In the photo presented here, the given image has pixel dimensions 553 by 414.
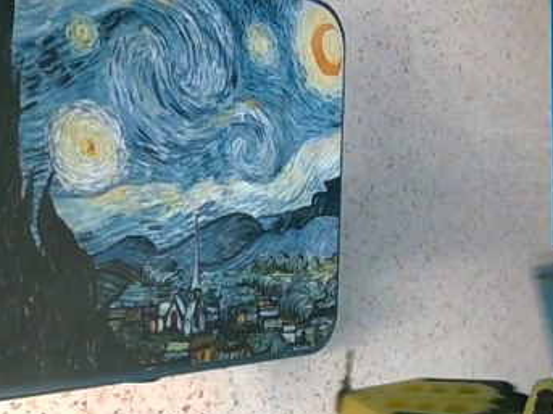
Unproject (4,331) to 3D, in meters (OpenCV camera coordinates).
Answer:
(-0.062, 0.028, 0.138)

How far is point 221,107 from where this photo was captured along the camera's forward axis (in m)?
0.192

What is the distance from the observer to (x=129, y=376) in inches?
6.53

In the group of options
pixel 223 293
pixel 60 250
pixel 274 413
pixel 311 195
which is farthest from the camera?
pixel 274 413

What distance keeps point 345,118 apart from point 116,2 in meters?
0.232

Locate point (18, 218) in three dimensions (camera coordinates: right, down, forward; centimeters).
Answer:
(-6.0, 0.3, 14.1)

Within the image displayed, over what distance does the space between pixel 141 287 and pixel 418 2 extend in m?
0.356

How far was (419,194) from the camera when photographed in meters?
0.446

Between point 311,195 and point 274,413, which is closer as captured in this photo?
point 311,195

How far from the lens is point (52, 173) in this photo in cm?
14.8

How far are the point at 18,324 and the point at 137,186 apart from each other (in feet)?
0.157

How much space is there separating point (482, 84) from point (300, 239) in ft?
1.208

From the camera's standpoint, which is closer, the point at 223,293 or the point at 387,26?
the point at 223,293

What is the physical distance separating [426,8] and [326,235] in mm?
288

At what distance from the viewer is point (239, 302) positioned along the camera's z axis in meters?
0.198

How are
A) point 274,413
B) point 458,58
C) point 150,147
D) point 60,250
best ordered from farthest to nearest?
point 458,58, point 274,413, point 150,147, point 60,250

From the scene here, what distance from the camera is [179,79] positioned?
179 mm

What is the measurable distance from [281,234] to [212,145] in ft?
0.140

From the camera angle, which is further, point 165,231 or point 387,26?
point 387,26

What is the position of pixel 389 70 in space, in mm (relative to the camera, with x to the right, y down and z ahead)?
(73, -90, 419)

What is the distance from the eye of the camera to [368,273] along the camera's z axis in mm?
394

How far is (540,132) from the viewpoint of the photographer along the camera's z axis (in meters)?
0.634

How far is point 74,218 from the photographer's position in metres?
0.153
